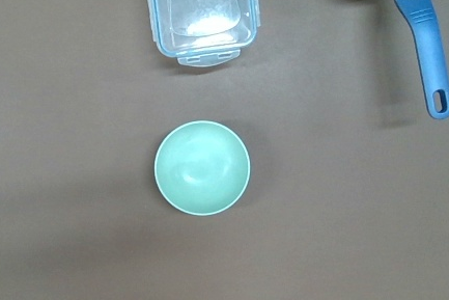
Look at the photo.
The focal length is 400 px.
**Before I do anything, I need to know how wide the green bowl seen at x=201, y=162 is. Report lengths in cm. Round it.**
Roughly 14 centimeters.

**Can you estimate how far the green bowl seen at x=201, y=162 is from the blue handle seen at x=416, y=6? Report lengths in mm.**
It's about 339 millimeters.

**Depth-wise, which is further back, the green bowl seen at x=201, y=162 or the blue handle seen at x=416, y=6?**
The green bowl.

